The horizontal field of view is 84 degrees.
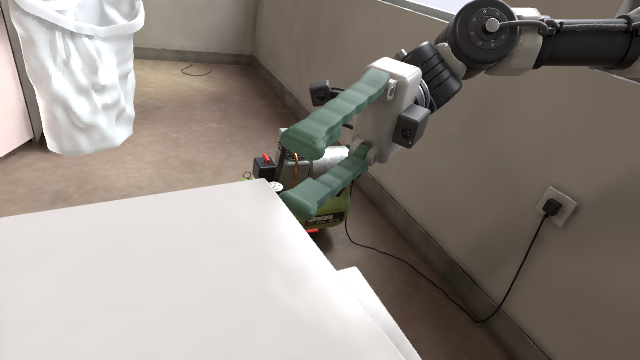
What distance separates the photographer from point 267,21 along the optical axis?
9.645ft

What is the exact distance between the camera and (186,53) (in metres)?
3.080

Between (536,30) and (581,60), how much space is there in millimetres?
73

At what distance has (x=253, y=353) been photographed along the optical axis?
5.54 inches

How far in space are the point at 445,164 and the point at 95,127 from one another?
155.6 centimetres

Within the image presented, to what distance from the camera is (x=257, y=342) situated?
0.145 m

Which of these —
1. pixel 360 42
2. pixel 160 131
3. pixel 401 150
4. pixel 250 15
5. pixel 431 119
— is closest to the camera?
pixel 431 119

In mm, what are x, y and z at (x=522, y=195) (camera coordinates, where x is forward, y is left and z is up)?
(1084, -615, -47)

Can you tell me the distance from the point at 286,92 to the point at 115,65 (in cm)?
121.5

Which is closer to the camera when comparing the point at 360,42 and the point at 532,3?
the point at 532,3

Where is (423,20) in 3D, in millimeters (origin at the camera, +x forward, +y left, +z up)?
(1387, -403, 620)

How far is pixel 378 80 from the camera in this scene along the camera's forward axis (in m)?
0.312

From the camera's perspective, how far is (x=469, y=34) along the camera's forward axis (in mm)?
405

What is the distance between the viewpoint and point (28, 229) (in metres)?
0.173

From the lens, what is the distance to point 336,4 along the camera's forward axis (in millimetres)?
1952

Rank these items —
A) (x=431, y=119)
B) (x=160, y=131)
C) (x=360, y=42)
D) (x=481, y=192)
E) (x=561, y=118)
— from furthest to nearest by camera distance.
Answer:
(x=160, y=131) → (x=360, y=42) → (x=431, y=119) → (x=481, y=192) → (x=561, y=118)

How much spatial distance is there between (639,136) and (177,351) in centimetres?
105.6

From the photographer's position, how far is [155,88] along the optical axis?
2489 mm

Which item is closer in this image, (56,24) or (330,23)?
(56,24)

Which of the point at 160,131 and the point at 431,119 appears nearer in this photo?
the point at 431,119

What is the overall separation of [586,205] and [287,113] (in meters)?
1.936

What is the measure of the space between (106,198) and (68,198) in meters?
0.131

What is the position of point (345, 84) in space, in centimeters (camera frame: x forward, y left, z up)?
(193.7, -13.9, 51.9)
